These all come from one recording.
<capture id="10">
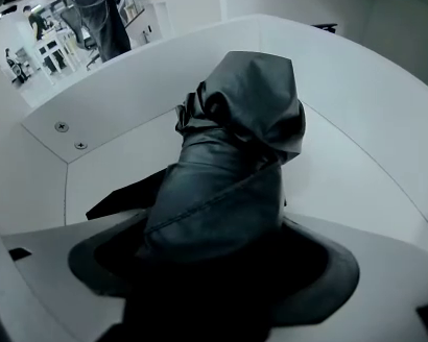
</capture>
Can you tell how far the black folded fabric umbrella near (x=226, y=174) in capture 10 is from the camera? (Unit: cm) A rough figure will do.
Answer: approx. 10 cm
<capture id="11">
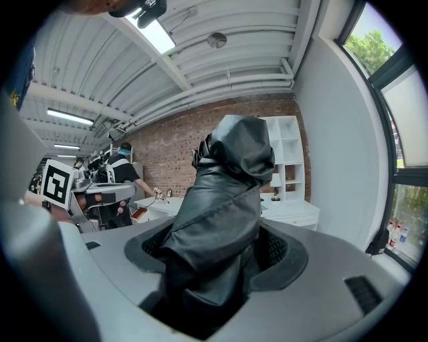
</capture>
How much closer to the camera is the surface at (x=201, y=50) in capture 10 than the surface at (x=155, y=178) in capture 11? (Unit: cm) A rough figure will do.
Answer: 200 cm
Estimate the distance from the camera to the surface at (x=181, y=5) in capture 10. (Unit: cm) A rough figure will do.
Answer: approx. 41 cm
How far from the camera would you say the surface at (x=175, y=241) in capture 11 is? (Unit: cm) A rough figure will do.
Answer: approx. 7 cm
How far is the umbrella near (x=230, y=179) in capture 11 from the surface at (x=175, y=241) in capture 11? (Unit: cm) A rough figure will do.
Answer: approx. 7 cm
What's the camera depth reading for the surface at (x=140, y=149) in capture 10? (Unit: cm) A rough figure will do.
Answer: approx. 14 cm
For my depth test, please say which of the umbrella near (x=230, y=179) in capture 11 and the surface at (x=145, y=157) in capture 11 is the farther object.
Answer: the surface at (x=145, y=157) in capture 11
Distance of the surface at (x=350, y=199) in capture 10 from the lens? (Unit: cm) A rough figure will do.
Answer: approx. 10 cm
